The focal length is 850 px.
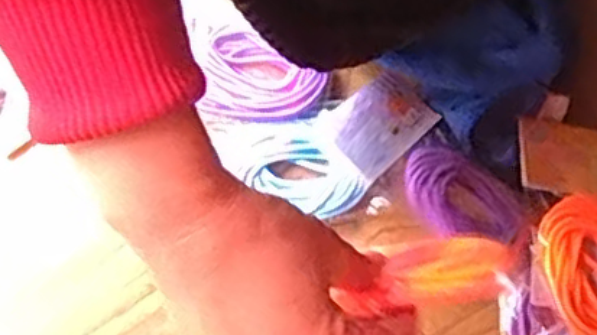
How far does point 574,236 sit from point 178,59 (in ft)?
0.969

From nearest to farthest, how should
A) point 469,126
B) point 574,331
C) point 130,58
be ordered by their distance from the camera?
point 130,58 < point 574,331 < point 469,126

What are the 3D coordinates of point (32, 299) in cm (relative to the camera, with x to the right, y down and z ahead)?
(-15.9, 7.8, 51.9)

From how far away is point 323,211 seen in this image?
1.738ft

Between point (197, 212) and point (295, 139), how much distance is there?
9.29 inches

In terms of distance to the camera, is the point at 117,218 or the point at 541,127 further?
the point at 541,127

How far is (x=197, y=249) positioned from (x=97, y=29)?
8.9 cm

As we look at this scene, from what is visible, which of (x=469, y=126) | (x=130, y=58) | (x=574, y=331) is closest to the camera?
(x=130, y=58)

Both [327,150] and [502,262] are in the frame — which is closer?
[502,262]

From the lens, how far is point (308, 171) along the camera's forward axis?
21.54 inches

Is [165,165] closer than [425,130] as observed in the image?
Yes

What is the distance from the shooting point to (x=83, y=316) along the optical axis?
51.7 centimetres

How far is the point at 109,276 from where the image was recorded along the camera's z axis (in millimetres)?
524

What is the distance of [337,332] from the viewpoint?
340 millimetres

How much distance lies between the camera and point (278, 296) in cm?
32.8

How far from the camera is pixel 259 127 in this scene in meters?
0.545

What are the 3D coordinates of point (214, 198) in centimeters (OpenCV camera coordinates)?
(-3.1, 1.1, 31.9)

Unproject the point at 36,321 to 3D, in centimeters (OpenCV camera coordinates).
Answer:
(-15.5, 9.0, 51.5)

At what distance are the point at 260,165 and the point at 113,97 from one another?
0.812 ft

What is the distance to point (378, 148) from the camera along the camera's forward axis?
519 millimetres

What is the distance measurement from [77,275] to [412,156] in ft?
0.711

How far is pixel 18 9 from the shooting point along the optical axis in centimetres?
28.8
